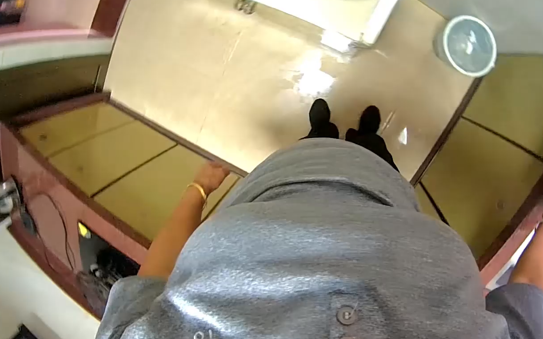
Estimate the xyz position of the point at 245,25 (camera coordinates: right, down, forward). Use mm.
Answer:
(-140, -690, 1184)

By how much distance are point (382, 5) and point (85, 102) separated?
5.416 ft

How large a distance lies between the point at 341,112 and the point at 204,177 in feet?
2.82

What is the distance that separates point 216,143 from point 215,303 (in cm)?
133.2

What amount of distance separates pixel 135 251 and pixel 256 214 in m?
0.65

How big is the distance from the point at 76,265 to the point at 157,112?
0.96 meters

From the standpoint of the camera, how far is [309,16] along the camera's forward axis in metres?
0.53

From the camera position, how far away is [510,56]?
71.4 cm

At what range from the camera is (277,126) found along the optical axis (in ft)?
4.35

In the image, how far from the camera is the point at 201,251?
0.20 metres

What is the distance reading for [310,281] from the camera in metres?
0.17

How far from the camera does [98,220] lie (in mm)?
711

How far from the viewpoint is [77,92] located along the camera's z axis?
136.1cm

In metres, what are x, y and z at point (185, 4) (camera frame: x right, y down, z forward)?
(-0.492, -0.890, 1.246)

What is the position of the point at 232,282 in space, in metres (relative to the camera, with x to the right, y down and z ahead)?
(-0.027, 0.074, 0.170)

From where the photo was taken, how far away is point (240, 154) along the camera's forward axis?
1.43 metres

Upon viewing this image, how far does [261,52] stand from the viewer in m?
1.22

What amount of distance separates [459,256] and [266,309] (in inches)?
6.17
